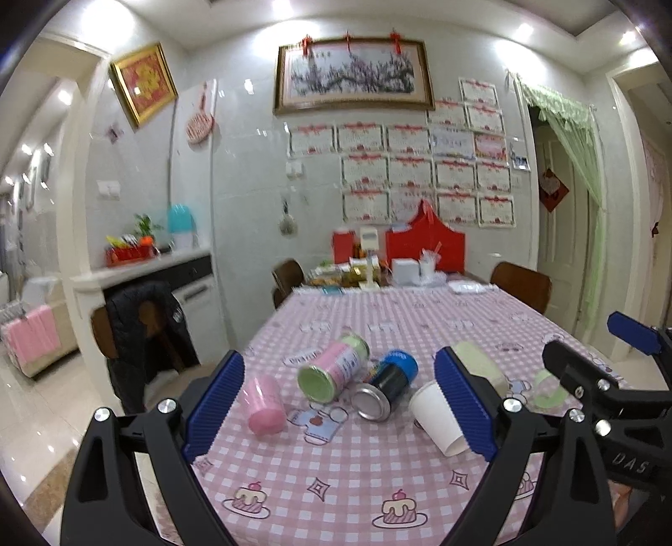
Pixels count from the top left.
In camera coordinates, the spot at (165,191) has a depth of 1384 mm.
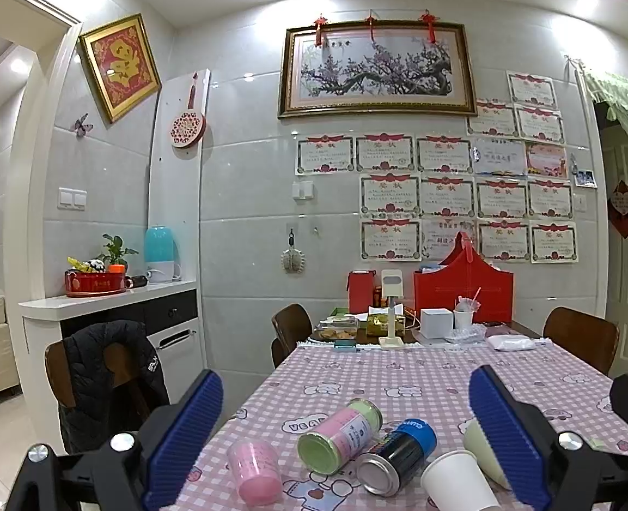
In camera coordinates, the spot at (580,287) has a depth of 1273 mm.
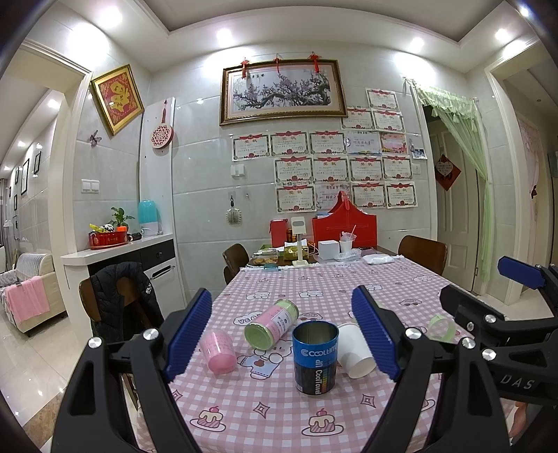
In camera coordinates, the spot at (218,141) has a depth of 1474 mm.
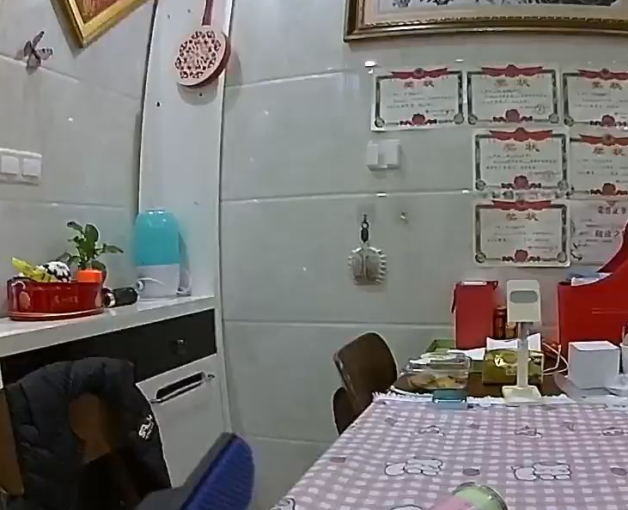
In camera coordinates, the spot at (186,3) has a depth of 1786 mm.
